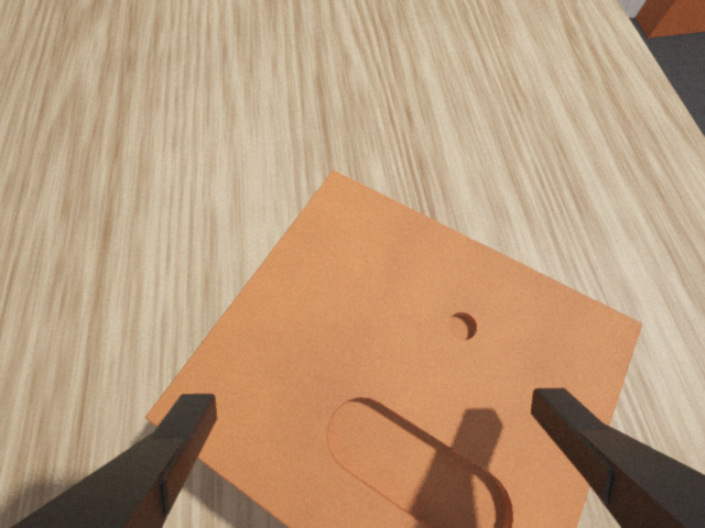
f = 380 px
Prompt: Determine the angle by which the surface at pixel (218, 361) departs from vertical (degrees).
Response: approximately 90°

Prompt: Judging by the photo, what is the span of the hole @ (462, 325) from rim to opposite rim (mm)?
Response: approximately 10 mm

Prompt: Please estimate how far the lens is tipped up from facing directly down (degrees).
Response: approximately 23°

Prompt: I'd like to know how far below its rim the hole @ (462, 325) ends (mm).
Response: approximately 4 mm

